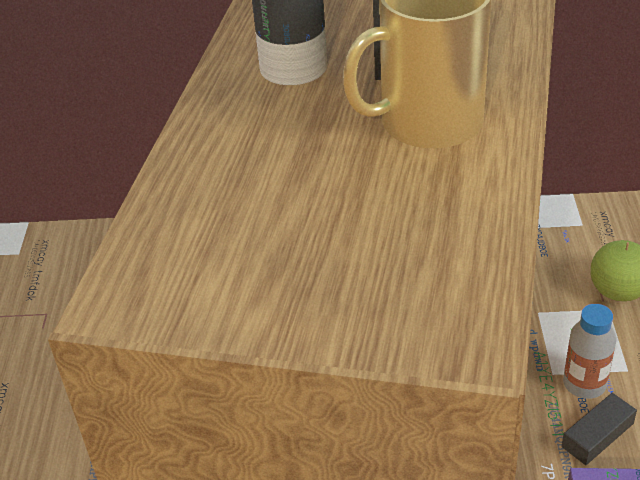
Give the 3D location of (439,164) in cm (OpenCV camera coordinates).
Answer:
(9.2, -5.8, 77.5)

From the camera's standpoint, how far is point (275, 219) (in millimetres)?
738

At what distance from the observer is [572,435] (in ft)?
3.17

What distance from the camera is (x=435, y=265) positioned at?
2.270 ft

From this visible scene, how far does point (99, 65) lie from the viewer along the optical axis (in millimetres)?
2908

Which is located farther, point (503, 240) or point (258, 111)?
point (258, 111)

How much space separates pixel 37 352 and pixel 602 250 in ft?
2.09

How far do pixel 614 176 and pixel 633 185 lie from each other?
0.05 m

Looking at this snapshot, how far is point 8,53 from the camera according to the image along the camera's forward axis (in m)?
2.99

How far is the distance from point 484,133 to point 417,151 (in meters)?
0.06

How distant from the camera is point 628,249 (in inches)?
43.12

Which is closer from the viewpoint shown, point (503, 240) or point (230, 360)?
point (230, 360)

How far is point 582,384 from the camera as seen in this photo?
1.01m

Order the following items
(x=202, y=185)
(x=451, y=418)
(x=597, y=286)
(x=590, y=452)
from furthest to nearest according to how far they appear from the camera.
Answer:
(x=597, y=286)
(x=590, y=452)
(x=202, y=185)
(x=451, y=418)

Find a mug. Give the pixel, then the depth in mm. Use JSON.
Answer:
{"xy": [427, 70], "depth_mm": 743}

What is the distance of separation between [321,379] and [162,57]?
2416mm

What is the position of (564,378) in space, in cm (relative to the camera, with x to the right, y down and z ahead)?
(25.2, 14.3, 103.9)

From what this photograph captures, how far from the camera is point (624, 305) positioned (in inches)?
44.12
